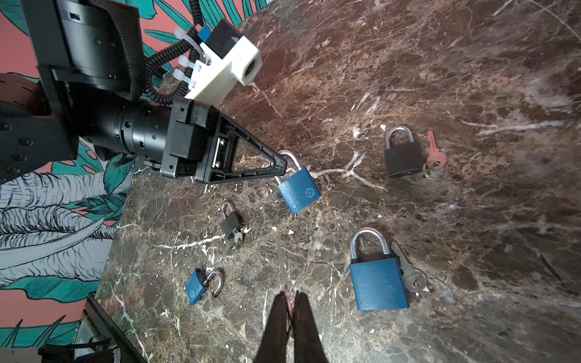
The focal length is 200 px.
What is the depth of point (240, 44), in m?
0.19
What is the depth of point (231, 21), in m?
0.54
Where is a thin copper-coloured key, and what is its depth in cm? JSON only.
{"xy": [280, 261], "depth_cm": 26.6}
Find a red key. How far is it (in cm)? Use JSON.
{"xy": [436, 158], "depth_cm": 19.3}
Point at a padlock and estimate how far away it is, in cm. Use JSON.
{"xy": [299, 190], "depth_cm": 21.4}
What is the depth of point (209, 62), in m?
0.20
